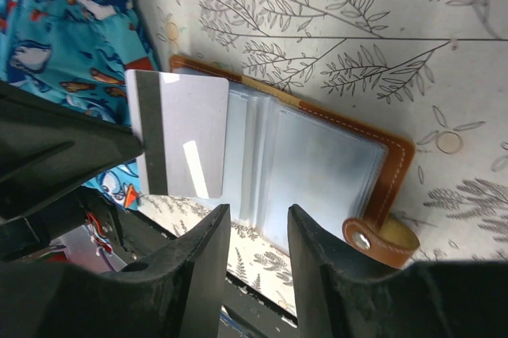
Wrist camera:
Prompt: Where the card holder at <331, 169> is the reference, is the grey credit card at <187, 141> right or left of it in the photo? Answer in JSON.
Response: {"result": "left"}

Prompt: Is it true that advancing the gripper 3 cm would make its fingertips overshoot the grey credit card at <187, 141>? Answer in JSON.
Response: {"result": false}

